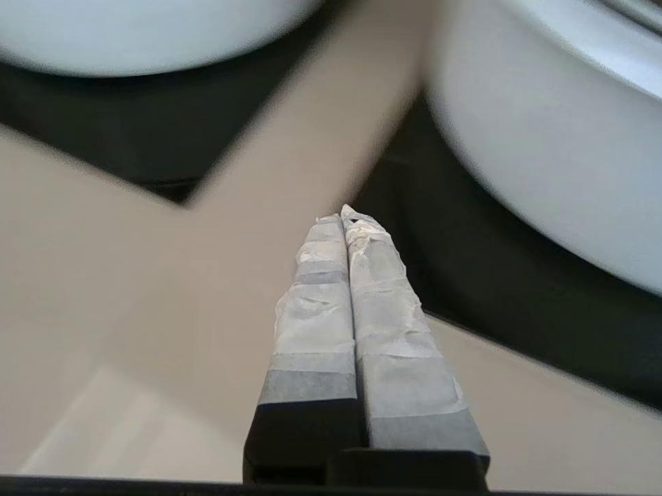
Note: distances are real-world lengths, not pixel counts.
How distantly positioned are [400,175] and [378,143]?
0.099ft

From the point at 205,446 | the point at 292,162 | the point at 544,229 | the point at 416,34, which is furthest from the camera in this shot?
the point at 416,34

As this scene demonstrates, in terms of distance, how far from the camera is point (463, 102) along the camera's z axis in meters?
0.246

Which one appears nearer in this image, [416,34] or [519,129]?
[519,129]

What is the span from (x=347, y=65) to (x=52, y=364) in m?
0.278

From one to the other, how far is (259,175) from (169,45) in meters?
0.111

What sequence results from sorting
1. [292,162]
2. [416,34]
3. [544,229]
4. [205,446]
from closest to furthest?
1. [205,446]
2. [544,229]
3. [292,162]
4. [416,34]

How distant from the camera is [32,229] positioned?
0.259m

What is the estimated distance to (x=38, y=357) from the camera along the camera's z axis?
0.218 metres

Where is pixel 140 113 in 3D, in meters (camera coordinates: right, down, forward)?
(-0.135, -0.096, 0.307)

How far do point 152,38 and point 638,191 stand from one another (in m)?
0.288

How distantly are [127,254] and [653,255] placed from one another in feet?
0.885

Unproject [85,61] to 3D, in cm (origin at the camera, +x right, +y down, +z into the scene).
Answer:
(-16.8, -12.8, 29.3)

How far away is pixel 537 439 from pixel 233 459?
0.135m

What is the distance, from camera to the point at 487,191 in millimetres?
266

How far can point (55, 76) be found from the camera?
326mm

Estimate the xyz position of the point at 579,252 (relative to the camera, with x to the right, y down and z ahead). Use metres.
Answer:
(0.129, 0.002, 0.236)

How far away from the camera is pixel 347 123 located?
302 mm

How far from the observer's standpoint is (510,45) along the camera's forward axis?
0.202 m

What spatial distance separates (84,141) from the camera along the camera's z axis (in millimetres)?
294

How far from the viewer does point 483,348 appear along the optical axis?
0.724 feet

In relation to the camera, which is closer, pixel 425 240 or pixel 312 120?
pixel 425 240

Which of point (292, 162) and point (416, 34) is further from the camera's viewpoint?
point (416, 34)
